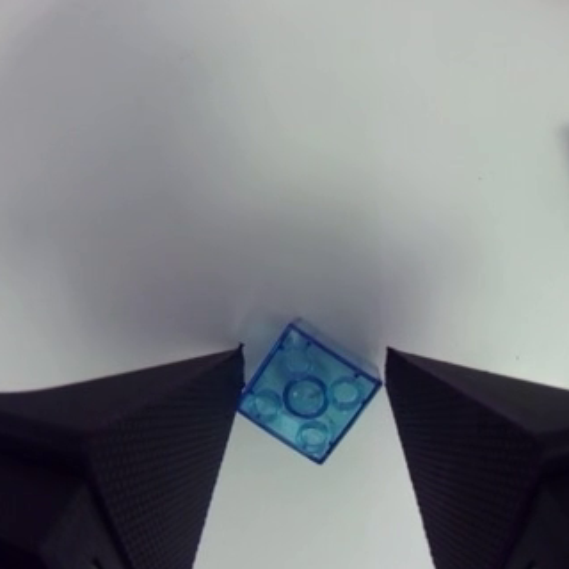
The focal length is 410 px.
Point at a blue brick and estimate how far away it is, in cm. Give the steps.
Position in the image: (308, 392)
Endpoints: (262, 362), (351, 425)
Apparent span = sqrt((351 - 262)**2 + (425 - 362)**2) = 109 px
Physical span ~ 3.2 cm
Depth = focal length * physical span / apparent span = 410 * 3.2 / 109 = 12.0 cm
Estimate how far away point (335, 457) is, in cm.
12.4
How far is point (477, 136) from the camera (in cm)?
12.8
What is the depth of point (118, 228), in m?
0.135
